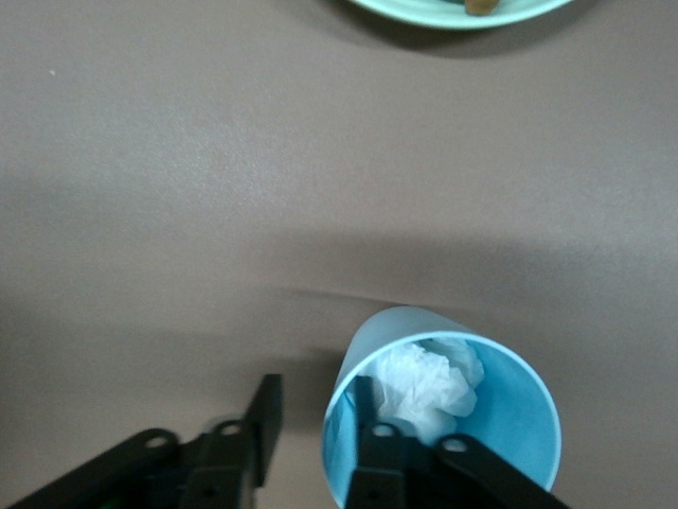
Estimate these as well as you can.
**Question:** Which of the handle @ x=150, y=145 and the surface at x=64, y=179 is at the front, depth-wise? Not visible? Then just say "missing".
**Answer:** missing

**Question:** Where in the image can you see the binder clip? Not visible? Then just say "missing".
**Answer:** missing

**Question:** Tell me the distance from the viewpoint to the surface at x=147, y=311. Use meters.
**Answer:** Roughly 0.209 m.

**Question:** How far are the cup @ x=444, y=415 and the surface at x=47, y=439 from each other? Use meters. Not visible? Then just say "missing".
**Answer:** I get 0.207 m.

